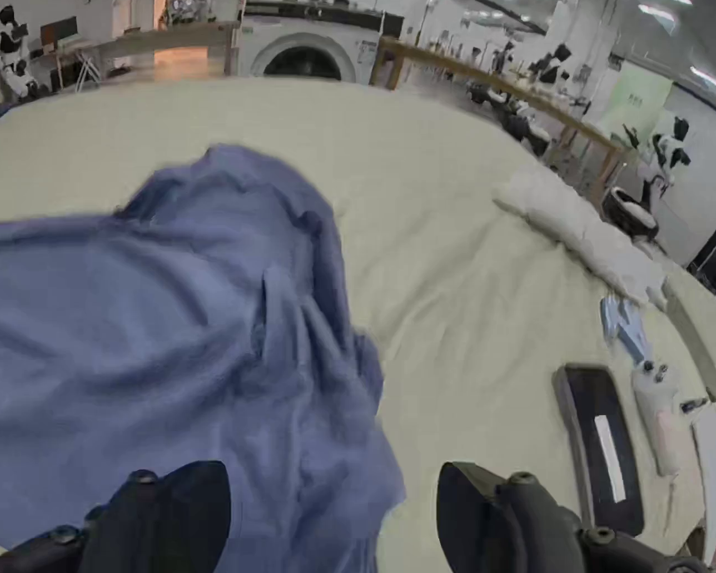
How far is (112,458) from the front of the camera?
121mm

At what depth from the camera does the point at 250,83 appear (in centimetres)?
66.6

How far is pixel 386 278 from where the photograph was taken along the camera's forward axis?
265 millimetres

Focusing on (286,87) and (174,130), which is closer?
(174,130)

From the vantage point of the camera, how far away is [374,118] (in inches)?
22.80

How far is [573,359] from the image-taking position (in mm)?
253

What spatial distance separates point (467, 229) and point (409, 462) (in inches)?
10.56

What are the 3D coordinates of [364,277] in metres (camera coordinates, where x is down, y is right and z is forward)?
(-0.008, 0.005, 0.261)

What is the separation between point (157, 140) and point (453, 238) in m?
0.427

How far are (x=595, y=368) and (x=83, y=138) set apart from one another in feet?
2.546

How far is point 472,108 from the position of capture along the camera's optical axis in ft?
16.295

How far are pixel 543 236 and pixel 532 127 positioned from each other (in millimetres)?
4050

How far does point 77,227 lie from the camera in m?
0.218

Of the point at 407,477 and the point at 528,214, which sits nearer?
the point at 407,477

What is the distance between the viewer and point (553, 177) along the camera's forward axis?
48.8 centimetres

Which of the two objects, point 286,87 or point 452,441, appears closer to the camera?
point 452,441

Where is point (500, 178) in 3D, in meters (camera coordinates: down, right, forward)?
(-0.198, 0.256, 0.517)

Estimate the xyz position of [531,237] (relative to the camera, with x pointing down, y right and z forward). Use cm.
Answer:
(-7.2, 23.5, 39.0)

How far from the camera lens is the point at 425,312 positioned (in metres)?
0.247

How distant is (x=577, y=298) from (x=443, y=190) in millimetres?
217

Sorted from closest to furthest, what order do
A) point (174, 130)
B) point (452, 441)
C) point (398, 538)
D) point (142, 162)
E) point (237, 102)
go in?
1. point (398, 538)
2. point (452, 441)
3. point (142, 162)
4. point (174, 130)
5. point (237, 102)

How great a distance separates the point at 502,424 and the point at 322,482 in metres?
0.134

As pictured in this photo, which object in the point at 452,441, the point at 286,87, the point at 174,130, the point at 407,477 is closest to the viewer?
the point at 407,477
